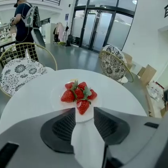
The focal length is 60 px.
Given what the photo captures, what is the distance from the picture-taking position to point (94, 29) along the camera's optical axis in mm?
2533

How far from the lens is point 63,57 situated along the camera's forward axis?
218.7 cm

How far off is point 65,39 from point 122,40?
3.38m

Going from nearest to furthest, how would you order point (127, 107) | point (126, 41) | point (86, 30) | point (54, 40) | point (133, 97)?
1. point (127, 107)
2. point (133, 97)
3. point (126, 41)
4. point (86, 30)
5. point (54, 40)

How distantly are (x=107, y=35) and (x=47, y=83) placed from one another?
3637mm

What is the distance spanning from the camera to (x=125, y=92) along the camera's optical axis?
241 millimetres

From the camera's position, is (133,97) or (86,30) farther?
(86,30)

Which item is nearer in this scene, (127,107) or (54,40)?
(127,107)

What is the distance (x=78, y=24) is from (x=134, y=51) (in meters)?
3.54

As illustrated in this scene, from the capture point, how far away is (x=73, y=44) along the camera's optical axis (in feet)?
11.79

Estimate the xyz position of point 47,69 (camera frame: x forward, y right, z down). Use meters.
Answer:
(0.527, -0.362, -0.145)

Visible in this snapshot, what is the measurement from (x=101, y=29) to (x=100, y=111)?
3.81 m

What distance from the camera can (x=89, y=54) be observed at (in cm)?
294.4

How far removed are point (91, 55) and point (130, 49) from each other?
1920 millimetres

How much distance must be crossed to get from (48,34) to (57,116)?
18.159 feet

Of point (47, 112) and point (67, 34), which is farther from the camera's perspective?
point (67, 34)

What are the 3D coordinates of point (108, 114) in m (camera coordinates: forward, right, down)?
(0.070, 0.032, 0.040)

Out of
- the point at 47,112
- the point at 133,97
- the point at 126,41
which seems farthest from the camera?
the point at 126,41

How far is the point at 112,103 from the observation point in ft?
0.63

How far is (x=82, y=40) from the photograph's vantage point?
3176 mm

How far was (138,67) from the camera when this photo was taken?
216.9 centimetres

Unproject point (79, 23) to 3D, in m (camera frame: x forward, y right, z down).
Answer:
(2.619, -0.270, -3.653)

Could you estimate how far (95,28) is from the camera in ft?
8.08
